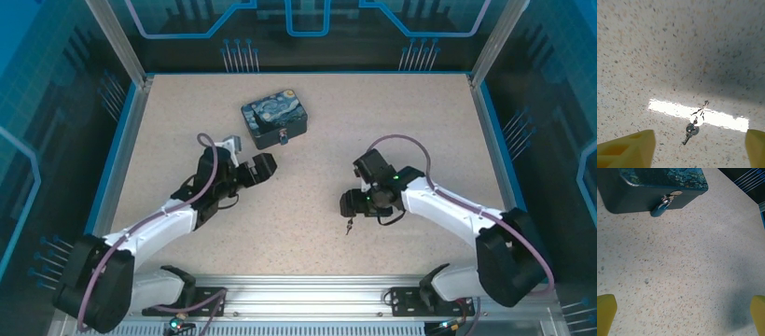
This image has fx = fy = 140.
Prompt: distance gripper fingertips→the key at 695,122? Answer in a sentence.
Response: Right now, the key at 695,122 is 54 millimeters from the gripper tips.

